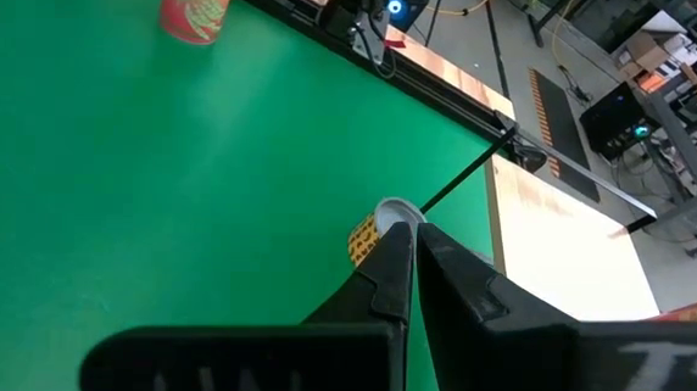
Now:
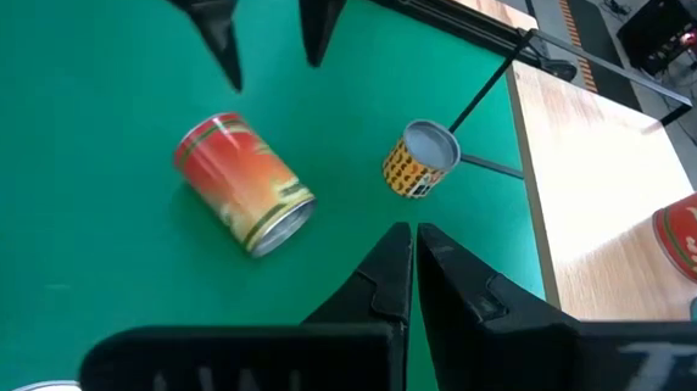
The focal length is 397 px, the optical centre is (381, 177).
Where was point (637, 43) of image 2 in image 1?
[597, 129]
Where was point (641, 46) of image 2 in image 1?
[600, 133]
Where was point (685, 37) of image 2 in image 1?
[639, 130]
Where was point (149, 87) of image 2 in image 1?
[108, 129]
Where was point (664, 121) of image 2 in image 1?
[630, 228]
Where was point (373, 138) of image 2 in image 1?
[342, 209]
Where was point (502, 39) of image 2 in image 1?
[479, 119]
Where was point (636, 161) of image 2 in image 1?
[604, 270]
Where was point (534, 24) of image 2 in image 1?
[510, 108]
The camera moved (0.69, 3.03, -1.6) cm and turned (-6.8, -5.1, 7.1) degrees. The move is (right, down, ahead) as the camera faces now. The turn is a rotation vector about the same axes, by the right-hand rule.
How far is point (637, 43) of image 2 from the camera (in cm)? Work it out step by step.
In image 1: (597, 129)
Lens distortion: small
Corrected for the turn = (597, 129) rotated by (6.8, 5.1, -7.1) degrees = (640, 45)
Shift in x = 640 − 637 = 3 px, too small to triangulate
Depth by eye ≈ 306.9 cm
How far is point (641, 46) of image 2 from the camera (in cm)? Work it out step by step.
In image 1: (600, 133)
Lens distortion: small
Corrected for the turn = (600, 133) rotated by (6.8, 5.1, -7.1) degrees = (644, 49)
Shift in x = 644 − 641 = 3 px, too small to triangulate
Depth by eye ≈ 304.5 cm
